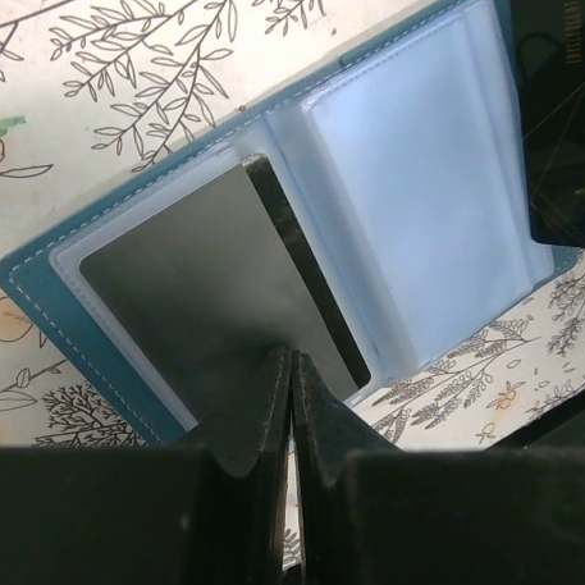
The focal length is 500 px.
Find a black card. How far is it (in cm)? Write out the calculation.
Location: (216, 283)
Edge pixels: (153, 364), (317, 266)
Apparent size = √((317 - 153)² + (364 - 266)²) = 191 px
Actual size ≈ 5.3 cm
Depth = focal length · actual size / apparent size = 500 · 5.3 / 191 = 13.9 cm
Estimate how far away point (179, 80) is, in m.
0.122
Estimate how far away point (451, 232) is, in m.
0.153
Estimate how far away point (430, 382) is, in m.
0.189
